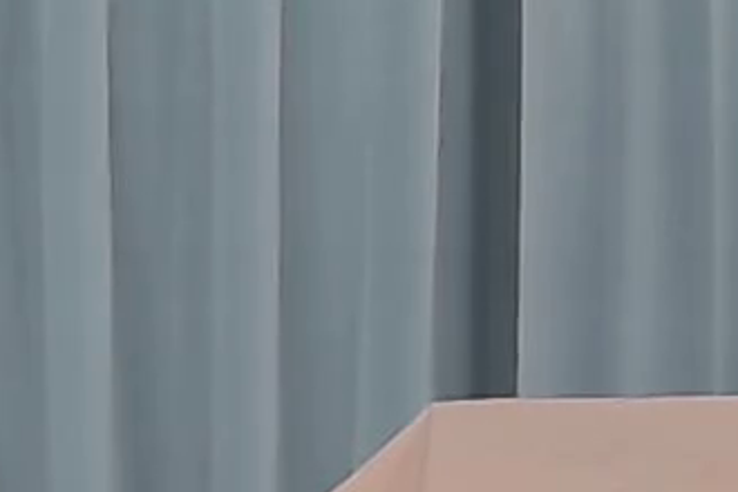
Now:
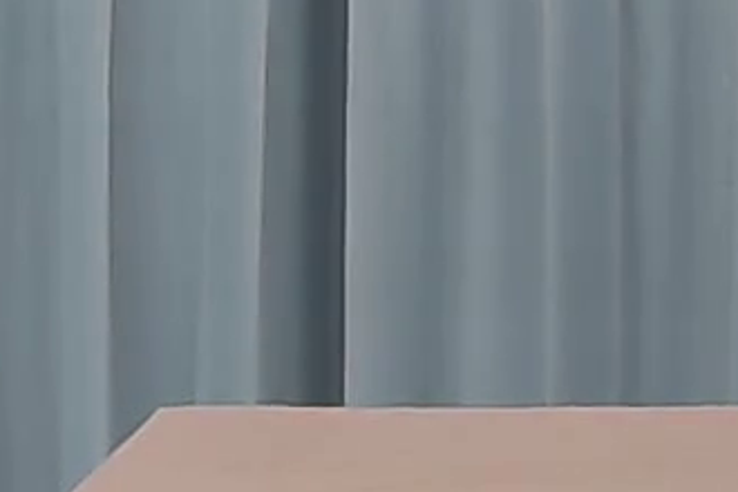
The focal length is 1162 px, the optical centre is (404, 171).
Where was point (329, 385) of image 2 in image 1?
[499, 380]
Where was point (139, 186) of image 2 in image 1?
[306, 185]
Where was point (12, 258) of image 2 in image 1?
[171, 258]
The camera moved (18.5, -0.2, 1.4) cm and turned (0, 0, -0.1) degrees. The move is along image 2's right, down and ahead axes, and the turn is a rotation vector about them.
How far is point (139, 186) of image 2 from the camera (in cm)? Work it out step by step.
Same point in image 1: (306, 185)
Lens distortion: small
Without the rotation = (306, 185) rotated by (0, 0, 0.1) degrees = (306, 185)
Parallax in x = 306 - 139 = 167 px
Pixels from centre = 306 - 404 = -98 px
Depth = (focal length * move right - pixels from centre * move ahead) / parallax = (1162 * 18.5 - (-98) * 1.4) / 167 = (21497 - (-137.2)) / 167 = 21634.2 / 167 = 129.5 cm
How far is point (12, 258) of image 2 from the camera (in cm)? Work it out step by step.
Same point in image 1: (171, 258)
Lens distortion: too large to triangulate
Estimated depth: about 130.5 cm
